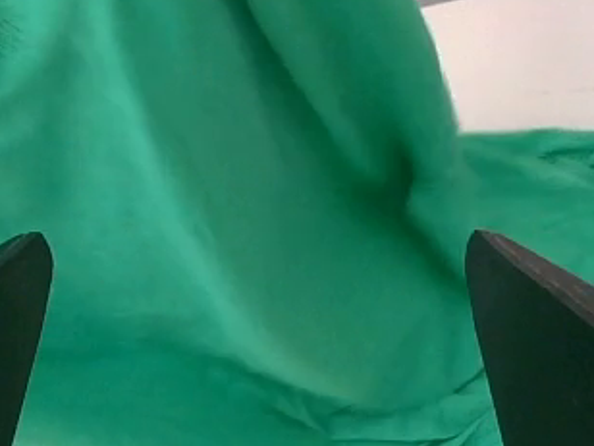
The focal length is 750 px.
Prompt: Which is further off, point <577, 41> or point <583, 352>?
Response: point <577, 41>

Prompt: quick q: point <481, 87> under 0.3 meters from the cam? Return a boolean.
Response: False

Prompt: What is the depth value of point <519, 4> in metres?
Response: 0.702

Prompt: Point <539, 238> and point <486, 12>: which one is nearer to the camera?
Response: point <539, 238>

